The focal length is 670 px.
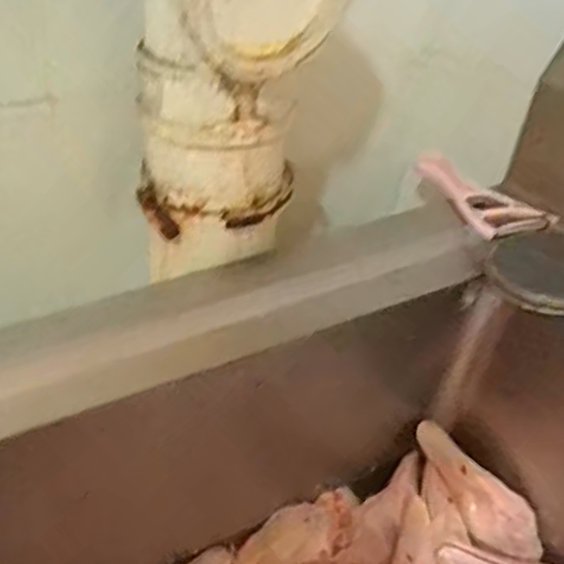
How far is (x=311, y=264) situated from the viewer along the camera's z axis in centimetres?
49.9

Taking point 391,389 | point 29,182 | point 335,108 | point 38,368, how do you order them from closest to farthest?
point 38,368 → point 391,389 → point 29,182 → point 335,108

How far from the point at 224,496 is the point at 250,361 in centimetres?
13.9

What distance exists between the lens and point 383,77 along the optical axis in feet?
2.321

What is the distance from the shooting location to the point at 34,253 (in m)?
0.700

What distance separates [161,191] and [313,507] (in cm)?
28.6

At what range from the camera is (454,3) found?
67.1 centimetres

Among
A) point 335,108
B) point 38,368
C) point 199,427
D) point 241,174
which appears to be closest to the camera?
point 38,368

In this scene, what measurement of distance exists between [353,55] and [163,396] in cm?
42.1

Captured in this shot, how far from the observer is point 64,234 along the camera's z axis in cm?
70.7

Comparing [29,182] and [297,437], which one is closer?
[297,437]

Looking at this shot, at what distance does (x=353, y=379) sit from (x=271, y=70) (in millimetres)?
230

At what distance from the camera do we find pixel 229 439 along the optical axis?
475 millimetres

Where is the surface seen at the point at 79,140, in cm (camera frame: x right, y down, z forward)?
(-19.2, -13.3, 63.5)

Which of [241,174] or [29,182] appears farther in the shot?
[29,182]

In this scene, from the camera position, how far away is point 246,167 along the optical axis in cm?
50.1

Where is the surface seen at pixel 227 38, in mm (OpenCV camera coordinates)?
(-35, -144, 426)

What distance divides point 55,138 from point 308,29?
0.278 meters

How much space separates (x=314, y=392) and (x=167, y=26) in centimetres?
27.2

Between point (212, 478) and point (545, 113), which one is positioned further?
point (545, 113)

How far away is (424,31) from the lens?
0.687 metres

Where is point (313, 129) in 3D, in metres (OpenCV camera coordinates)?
(0.029, -0.150, 0.713)

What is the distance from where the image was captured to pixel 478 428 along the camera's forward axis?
23.45 inches
